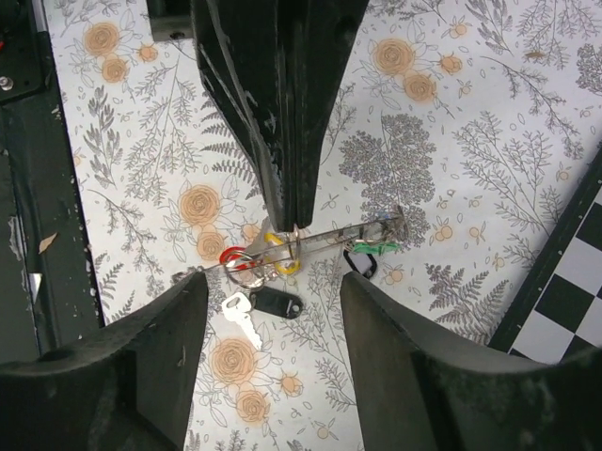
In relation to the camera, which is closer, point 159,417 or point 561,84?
point 159,417

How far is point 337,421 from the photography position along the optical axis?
347 millimetres

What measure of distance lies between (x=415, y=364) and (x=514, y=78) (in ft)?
1.34

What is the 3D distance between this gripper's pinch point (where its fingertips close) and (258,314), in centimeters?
22.6

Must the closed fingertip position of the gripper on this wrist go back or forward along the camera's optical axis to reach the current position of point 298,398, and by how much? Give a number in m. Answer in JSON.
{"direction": "forward", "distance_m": 0.202}

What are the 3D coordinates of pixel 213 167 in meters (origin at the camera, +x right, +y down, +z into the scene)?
(-0.086, -0.056, 0.390)

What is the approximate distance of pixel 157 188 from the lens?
388mm

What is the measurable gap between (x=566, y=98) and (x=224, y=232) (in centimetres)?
34.3

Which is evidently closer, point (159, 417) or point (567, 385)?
point (567, 385)

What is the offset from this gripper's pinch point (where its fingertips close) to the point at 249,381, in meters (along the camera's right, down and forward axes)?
(-0.035, 0.118, 0.205)

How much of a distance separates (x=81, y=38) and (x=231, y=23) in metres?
0.40

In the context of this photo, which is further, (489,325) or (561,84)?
(561,84)

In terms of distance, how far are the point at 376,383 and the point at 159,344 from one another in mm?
52

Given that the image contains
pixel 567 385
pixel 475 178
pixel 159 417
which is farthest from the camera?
pixel 475 178

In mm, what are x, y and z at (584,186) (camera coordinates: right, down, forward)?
(239, -33, 357)

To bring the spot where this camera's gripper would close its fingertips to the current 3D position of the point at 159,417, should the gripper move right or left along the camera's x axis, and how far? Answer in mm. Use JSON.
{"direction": "left", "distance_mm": 21}

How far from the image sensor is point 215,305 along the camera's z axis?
36.7cm

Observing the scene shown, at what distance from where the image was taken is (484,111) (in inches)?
15.45

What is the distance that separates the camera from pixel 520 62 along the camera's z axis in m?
0.40

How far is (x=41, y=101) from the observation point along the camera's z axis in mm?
407

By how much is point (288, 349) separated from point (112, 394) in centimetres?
30.9

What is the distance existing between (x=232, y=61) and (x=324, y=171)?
0.882ft

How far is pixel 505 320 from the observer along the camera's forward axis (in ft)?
1.12

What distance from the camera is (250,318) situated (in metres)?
0.36

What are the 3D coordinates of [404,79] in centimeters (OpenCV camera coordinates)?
(10.0, -14.1, 40.0)

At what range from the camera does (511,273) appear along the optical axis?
36.5cm

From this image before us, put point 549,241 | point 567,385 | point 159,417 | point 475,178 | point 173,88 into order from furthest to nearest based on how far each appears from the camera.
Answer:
point 173,88 → point 475,178 → point 549,241 → point 159,417 → point 567,385
